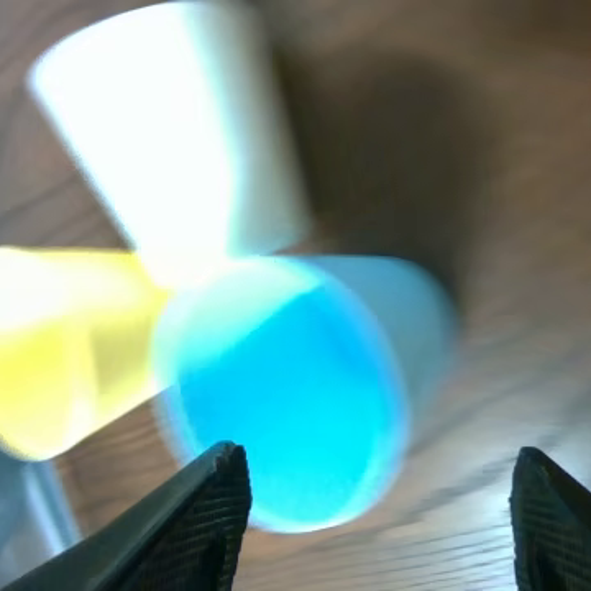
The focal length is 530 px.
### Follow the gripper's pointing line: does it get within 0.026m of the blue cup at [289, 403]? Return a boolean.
false

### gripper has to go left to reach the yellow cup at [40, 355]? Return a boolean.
true

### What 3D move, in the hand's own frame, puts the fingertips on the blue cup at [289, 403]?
Using the gripper's own axes, the move from the fingertips to the blue cup at [289, 403] is 0.029m to the left, 0.041m down and 0.081m forward.

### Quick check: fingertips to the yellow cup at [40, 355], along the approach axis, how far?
Along the gripper's pointing direction, the yellow cup at [40, 355] lies ahead of the fingertips by 0.101m.

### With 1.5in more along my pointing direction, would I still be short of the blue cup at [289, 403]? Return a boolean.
true

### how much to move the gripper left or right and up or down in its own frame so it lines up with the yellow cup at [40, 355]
The alignment correction needed for the yellow cup at [40, 355] in the gripper's own frame is 0.128m to the left and 0.035m down.

